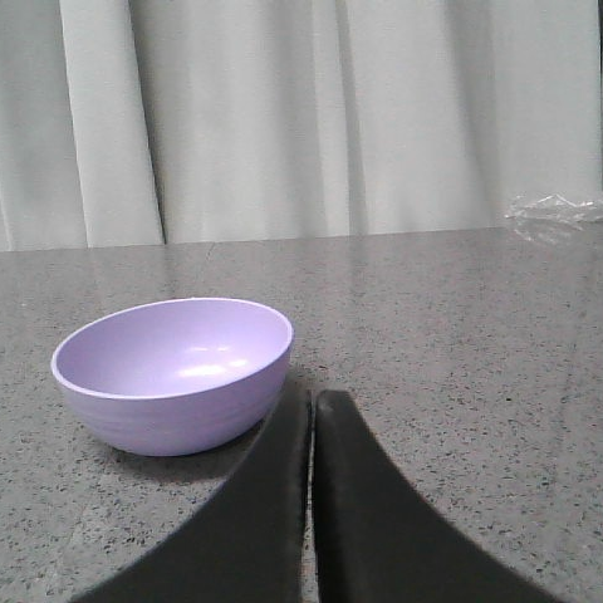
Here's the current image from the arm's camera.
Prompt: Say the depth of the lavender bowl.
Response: ~15.8 inches.

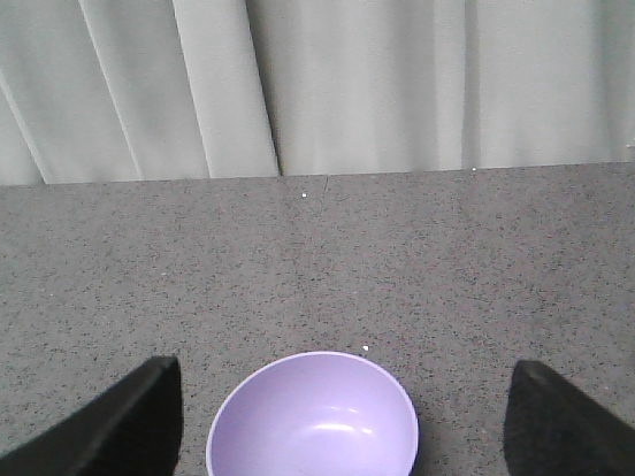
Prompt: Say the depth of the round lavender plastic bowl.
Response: ~16.0 inches.

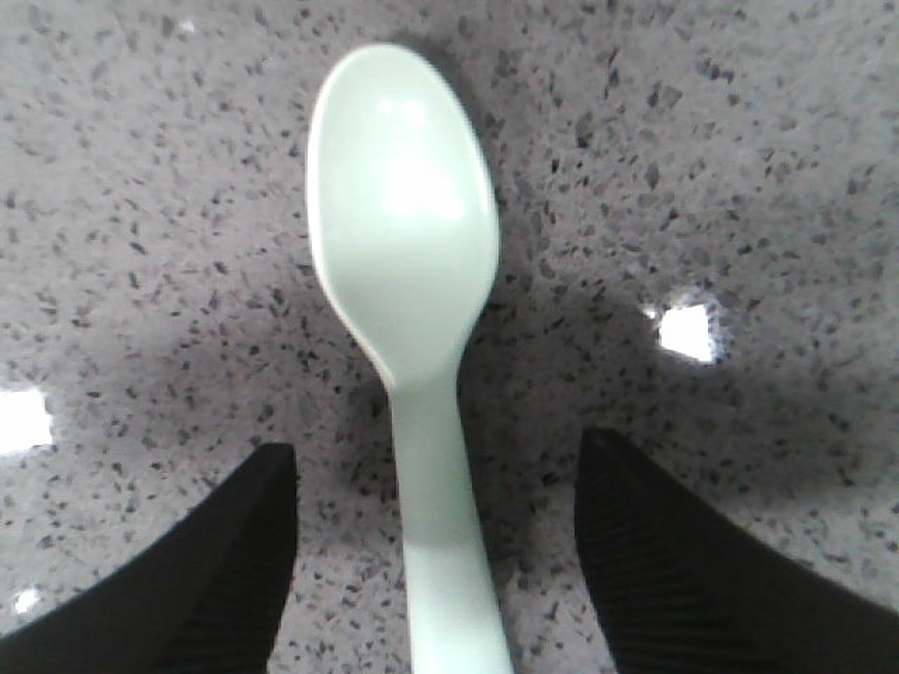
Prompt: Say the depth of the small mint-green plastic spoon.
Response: ~4.9 inches.

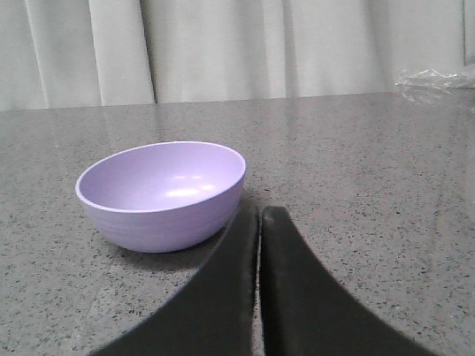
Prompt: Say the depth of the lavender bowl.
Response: ~15.8 inches.

